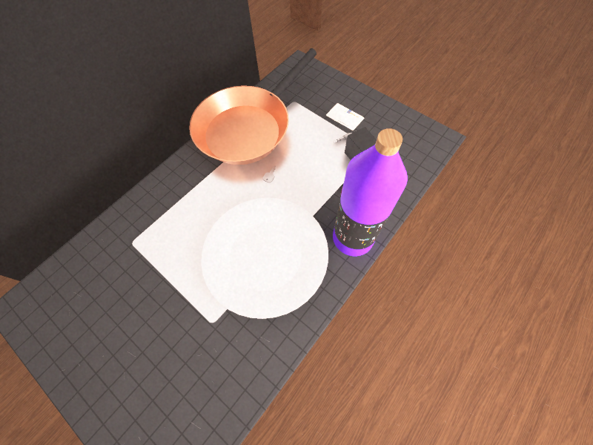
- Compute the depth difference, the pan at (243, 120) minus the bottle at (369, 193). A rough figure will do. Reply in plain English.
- Approximately 15 inches.
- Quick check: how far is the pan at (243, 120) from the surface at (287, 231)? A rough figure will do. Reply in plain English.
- approx 13 inches
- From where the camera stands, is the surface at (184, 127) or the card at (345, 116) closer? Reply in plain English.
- The card at (345, 116), by the look of it.
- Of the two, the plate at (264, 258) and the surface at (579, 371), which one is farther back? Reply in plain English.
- I'd go with the surface at (579, 371).
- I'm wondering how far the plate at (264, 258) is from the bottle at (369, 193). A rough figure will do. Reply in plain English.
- approx 11 inches
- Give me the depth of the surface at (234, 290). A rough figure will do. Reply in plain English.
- Somewhere near 24 inches.
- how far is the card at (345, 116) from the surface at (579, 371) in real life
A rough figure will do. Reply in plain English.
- Straight line: 50 inches.
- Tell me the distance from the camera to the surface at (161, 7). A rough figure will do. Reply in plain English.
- 29 inches.
